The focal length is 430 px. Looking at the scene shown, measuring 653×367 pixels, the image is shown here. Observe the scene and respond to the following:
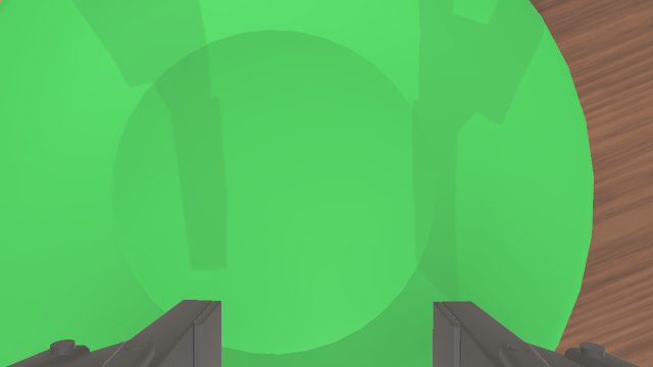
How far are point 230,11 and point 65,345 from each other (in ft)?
0.372

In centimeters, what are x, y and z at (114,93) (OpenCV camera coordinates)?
(-7.4, -3.1, 14.8)

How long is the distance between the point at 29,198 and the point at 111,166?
0.027m

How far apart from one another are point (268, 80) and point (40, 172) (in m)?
0.082

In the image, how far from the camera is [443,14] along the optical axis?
5.53 inches

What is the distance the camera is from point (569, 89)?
13.1cm

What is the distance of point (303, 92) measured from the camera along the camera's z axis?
15.1cm

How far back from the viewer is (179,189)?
150mm

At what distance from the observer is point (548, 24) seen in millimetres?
156

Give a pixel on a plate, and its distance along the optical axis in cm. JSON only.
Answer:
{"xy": [287, 173], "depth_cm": 15.1}

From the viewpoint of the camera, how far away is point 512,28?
13.4cm

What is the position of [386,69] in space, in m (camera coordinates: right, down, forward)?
(0.021, -0.040, 0.151)

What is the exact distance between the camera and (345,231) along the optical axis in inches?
5.91

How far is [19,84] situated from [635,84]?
21.2cm

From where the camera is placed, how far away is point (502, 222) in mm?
141
